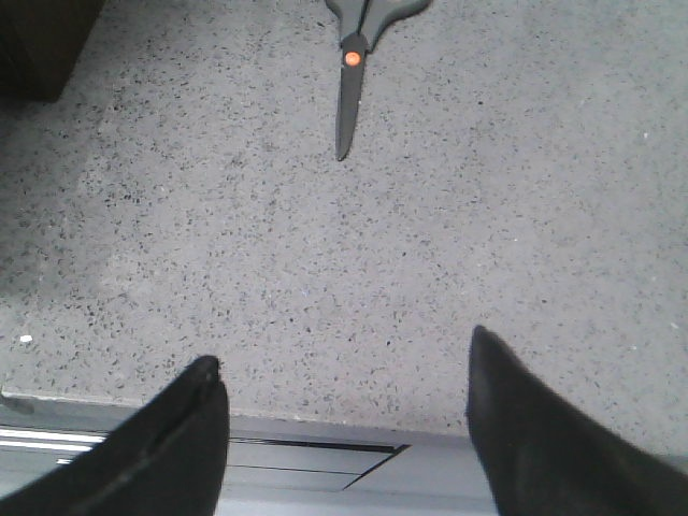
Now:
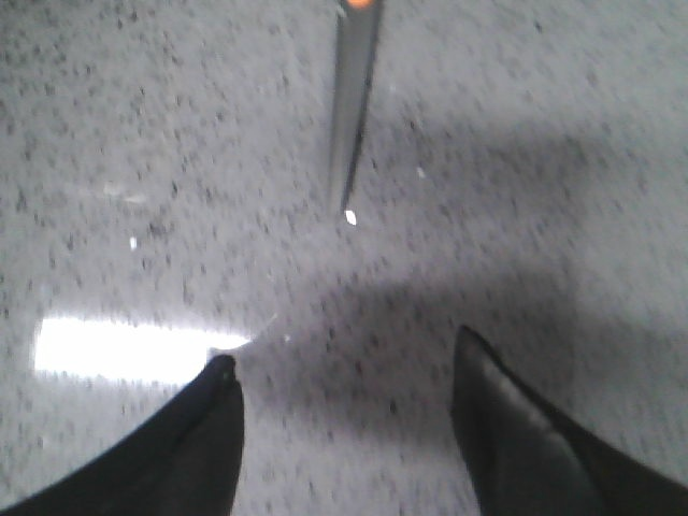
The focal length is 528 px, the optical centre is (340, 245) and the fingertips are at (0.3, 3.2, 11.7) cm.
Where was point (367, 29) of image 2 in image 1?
[357, 77]
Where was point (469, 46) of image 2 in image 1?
[413, 88]
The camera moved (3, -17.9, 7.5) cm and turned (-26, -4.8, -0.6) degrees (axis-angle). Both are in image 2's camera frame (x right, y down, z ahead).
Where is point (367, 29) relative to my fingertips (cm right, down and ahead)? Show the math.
In image 1: (357, 77)
Lens distortion: small
With the camera's turn undone = (357, 77) rotated by (26, 4.8, 0.6) degrees = (419, -261)
Shift in y = -261 - 29 = -290 px
Pixels from centre = -261 - 245 = -506 px
Depth = (focal length * move down - pixels from centre * move ahead) / shift = (528 * (-17.9) - (-506) * 7.5) / (-290) = (-9451.2 - (-3795)) / (-290) = -5656.2 / (-290) = 19.5 cm
Right of the camera = (x - centre x) * depth / focal length = (367 - 340) * 19.5 / 528 = 1.0 cm
Down from the camera = (y - centre y) * depth / focal length = (29 - 245) * 19.5 / 528 = -8.0 cm
Offset = (right, down, depth) - fingertips = (1.0, -8.0, 19.5) - (0.3, 3.2, 11.7) = (0.7, -11.2, 7.8) cm
Between the fingers? no
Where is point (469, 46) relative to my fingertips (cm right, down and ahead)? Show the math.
In image 1: (413, 88)
Lens distortion: small
With the camera's turn undone = (413, 88) rotated by (26, 4.8, 0.6) degrees = (493, -246)
Shift in y = -246 - 46 = -292 px
Pixels from centre = -246 - 245 = -491 px
Depth = (focal length * move down - pixels from centre * move ahead) / shift = (528 * (-17.9) - (-491) * 7.5) / (-292) = (-9451.2 - (-3682.5)) / (-292) = -5768.7 / (-292) = 19.8 cm
Right of the camera = (x - centre x) * depth / focal length = (469 - 340) * 19.8 / 528 = 4.8 cm
Down from the camera = (y - centre y) * depth / focal length = (46 - 245) * 19.8 / 528 = -7.5 cm
Offset = (right, down, depth) - fingertips = (4.8, -7.5, 19.8) - (0.3, 3.2, 11.7) = (4.5, -10.7, 8.1) cm
Between the fingers? no
